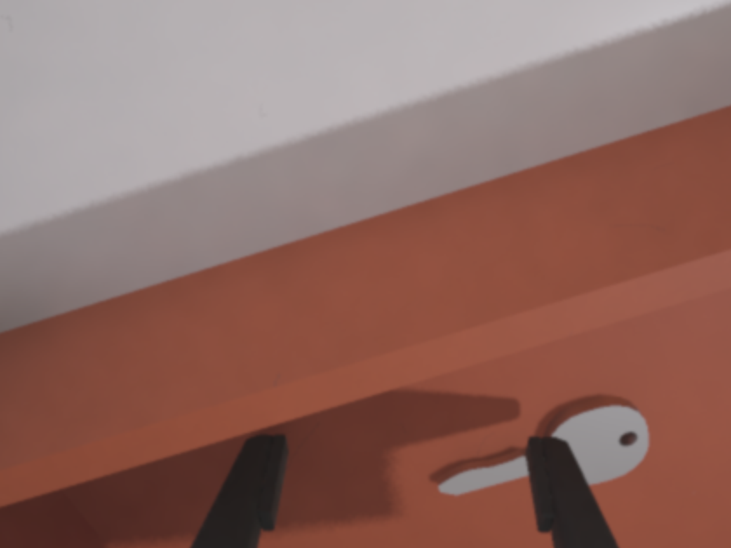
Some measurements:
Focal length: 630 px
Work out how far pixel (571, 407) is from the camera's viewpoint. Tell me briefly.
Looking through the camera, pixel (571, 407) is about 12.4 cm away.

Order pixel (474, 340) and the key at (587, 437) by distance to the camera: which is closest? Answer in a sentence.
Of the key at (587, 437) and pixel (474, 340), the one nearer the lens is pixel (474, 340).

Which one is deeper in the image, pixel (185, 106) or pixel (717, 357)? Answer in a sentence.
In terms of distance to the camera, between pixel (717, 357) and pixel (185, 106) the larger belongs to pixel (717, 357).

Can you tell how far pixel (237, 106) is from the camera? Tell me briefly.
The camera sees pixel (237, 106) at a depth of 9.7 cm.

Camera-to-pixel (265, 86) range? Tell me briefly.
Pixel (265, 86) is at a depth of 9.5 cm.

Can you tell if pixel (432, 11) is more than 20 cm away from the camera? (yes/no)
No.

